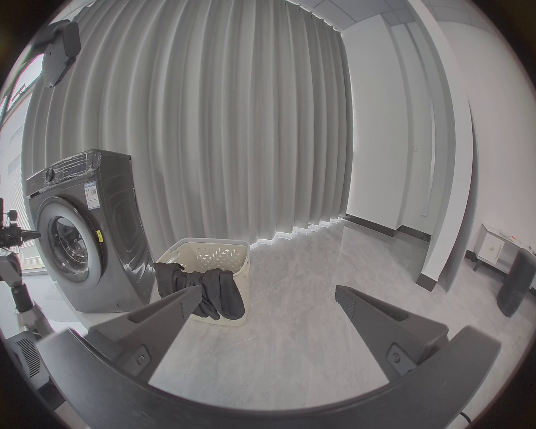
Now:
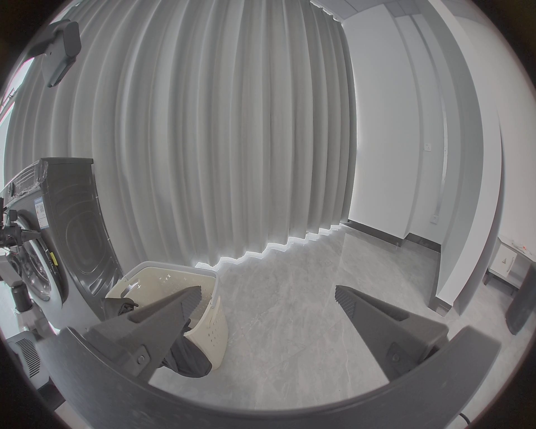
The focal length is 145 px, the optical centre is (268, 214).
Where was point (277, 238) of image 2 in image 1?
[283, 228]
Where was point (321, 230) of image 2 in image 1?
[321, 222]
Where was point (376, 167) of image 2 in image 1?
[370, 167]
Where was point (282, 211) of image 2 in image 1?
[288, 204]
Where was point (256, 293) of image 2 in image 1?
[269, 269]
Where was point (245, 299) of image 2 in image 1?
[261, 273]
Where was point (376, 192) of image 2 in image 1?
[370, 188]
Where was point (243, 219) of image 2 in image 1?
[256, 210]
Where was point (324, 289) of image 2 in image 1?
[325, 266]
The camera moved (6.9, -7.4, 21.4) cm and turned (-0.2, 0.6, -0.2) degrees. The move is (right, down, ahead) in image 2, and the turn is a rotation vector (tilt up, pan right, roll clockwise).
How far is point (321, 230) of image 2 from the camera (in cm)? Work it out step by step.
Same point in image 1: (321, 222)
Lens distortion: small
Without the rotation = (321, 222) rotated by (0.2, -0.6, 0.2) degrees = (319, 222)
Disparity in y = 222 - 230 = -8 px, too small to triangulate
Depth by eye ≈ 163.2 cm
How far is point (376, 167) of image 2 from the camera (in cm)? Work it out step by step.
Same point in image 1: (370, 167)
Lens distortion: too large to triangulate
Depth by eye ≈ 129.9 cm
